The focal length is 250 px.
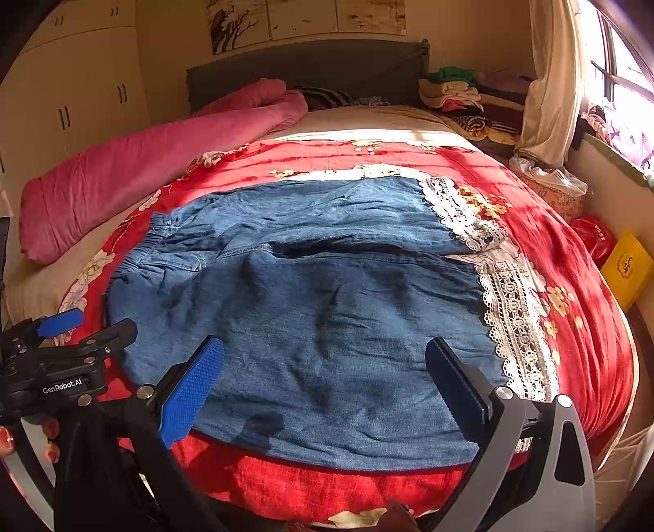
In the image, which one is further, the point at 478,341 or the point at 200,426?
the point at 478,341

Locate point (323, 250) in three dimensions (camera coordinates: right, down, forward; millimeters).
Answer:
(-2, -21, 272)

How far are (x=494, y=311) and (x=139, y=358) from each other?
335mm

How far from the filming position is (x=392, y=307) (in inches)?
8.31

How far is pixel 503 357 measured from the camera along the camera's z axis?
0.164m

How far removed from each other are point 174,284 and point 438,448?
309 millimetres

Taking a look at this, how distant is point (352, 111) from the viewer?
1.259 metres

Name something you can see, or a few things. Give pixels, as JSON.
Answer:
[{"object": "red bag", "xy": [592, 237]}, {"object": "white lace hems", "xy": [515, 327]}, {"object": "curtain", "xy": [551, 90]}, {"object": "yellow box", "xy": [627, 265]}]

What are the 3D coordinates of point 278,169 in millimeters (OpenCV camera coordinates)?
(-100, -216, 507)

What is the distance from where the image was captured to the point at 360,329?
0.198 m

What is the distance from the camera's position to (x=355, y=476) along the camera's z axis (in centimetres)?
13.2

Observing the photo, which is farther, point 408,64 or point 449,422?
point 408,64

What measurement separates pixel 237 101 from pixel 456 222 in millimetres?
1370

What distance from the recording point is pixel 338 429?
0.145m

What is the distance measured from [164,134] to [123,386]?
0.704 m

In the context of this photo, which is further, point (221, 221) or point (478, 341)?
point (221, 221)

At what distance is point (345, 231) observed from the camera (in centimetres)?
27.1

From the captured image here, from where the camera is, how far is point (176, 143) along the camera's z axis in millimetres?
581
